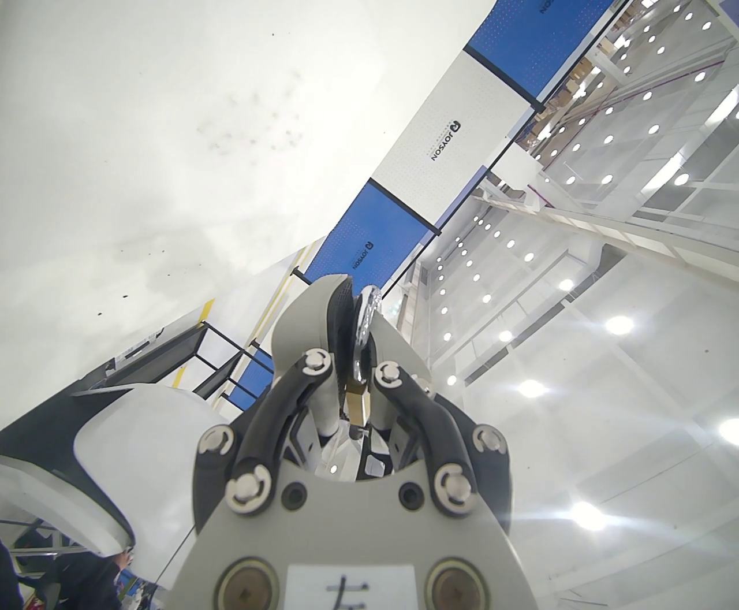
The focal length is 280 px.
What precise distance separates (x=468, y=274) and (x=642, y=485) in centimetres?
794.9

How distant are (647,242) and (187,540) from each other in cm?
910.0

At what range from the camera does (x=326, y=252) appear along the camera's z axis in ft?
11.541

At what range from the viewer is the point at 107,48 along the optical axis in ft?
0.283

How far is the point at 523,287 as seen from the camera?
8.961 meters

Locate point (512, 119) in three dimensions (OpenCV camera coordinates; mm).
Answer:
(1380, -1684, 2404)

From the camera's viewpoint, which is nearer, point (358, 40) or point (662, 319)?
point (358, 40)

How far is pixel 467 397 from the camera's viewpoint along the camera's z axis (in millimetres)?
9204

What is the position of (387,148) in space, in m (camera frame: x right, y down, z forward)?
(0.062, -0.350, 0.608)

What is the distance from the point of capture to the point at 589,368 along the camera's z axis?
663.9cm

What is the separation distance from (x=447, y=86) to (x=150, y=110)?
3.148 m

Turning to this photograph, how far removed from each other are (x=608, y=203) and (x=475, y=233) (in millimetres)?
4874

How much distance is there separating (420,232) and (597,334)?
6.780 meters

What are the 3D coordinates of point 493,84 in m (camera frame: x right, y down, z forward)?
(1.180, -1.964, 2.328)

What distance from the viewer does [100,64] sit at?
8.8 cm

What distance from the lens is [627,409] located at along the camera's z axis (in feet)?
18.372

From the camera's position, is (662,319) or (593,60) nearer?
(662,319)

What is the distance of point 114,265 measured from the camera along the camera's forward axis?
0.170m

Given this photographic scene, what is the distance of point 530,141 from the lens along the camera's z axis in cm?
1103.6

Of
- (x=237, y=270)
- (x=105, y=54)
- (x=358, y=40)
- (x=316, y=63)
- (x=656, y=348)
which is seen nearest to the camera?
(x=105, y=54)

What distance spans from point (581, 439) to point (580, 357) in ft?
6.638

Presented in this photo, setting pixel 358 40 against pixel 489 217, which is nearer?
pixel 358 40

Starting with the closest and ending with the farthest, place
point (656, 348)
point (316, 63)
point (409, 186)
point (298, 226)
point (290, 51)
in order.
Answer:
point (290, 51) → point (316, 63) → point (298, 226) → point (409, 186) → point (656, 348)
